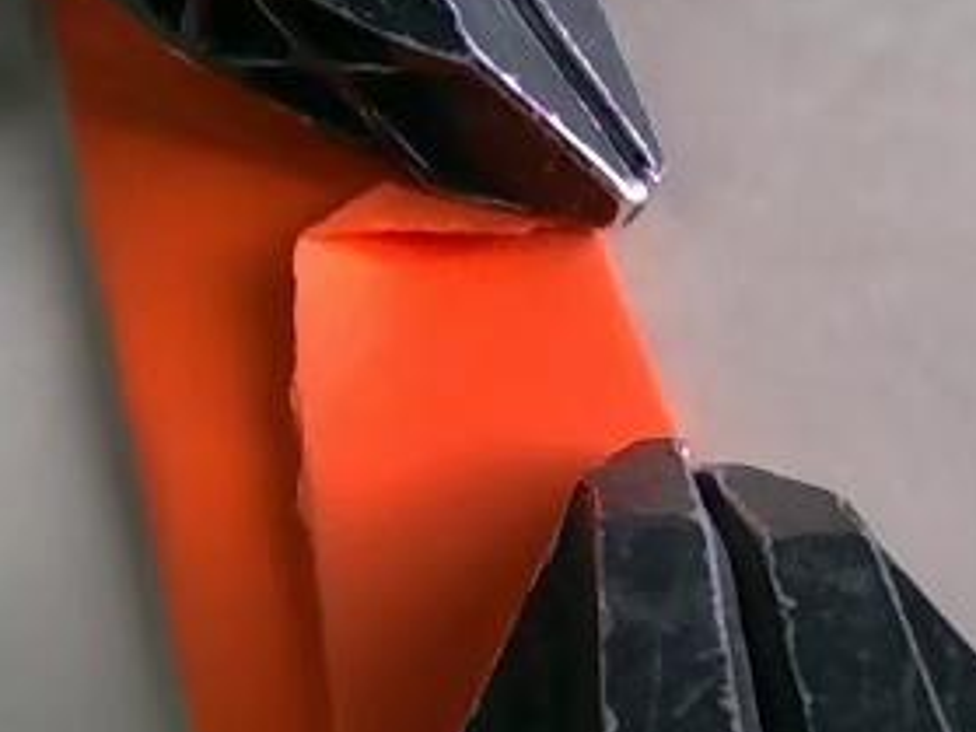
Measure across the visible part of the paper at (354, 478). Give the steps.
True size ≈ 4.2 cm
Edges: (148, 522), (669, 413)
Size in the image = √((669 − 148)² + (522 − 413)²) = 532 px
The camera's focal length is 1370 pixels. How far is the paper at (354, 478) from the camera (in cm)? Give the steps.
Distance = focal length × true size / size in the image = 1370 × 4.2 / 532 = 10.8 cm
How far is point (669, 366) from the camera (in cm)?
11.2
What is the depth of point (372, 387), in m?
0.111
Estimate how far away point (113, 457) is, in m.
0.111
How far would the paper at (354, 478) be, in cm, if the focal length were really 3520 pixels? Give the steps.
Distance = focal length × true size / size in the image = 3520 × 4.2 / 532 = 27.8 cm
